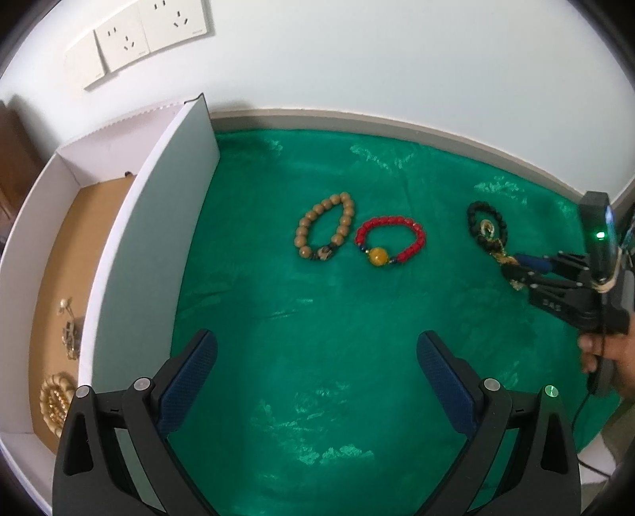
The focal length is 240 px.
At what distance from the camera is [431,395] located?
170 mm

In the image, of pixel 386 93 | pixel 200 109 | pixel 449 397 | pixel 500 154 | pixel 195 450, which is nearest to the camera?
pixel 449 397

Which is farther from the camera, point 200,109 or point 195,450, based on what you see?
point 200,109

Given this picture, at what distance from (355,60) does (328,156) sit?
125 millimetres

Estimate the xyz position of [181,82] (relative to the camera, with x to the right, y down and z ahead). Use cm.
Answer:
(-17.0, -22.9, 21.5)

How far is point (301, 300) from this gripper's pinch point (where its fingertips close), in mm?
78

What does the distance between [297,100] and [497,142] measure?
292 millimetres

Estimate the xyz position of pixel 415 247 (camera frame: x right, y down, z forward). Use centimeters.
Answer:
(10.0, -1.4, 22.8)

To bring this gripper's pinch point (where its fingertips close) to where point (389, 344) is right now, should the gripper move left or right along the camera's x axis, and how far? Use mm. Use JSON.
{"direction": "right", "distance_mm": 64}

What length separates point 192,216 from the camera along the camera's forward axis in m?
0.23

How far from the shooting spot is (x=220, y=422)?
15.9 centimetres

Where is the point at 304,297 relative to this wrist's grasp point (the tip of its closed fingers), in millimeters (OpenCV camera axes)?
(-8, -5, 79)

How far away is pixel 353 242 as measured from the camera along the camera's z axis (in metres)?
0.23

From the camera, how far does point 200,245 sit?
0.754ft

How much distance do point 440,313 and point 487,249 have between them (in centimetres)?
10.9

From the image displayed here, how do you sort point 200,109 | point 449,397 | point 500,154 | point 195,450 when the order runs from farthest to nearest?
point 500,154 → point 200,109 → point 195,450 → point 449,397

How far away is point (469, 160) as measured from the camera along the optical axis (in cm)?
27.9

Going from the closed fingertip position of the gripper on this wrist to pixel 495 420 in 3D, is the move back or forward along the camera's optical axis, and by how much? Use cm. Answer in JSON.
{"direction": "back", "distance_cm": 8.5}

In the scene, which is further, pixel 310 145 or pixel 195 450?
pixel 310 145

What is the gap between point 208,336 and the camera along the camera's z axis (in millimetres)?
98

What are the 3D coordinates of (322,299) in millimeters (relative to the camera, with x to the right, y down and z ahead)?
(7, 32, 208)

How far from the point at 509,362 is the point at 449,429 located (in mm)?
95

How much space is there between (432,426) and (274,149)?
1.115 feet

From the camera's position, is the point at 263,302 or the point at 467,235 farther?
the point at 467,235

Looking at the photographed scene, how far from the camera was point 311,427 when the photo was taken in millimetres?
161

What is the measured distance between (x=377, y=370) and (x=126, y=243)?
21.1 centimetres

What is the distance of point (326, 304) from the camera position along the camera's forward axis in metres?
0.21
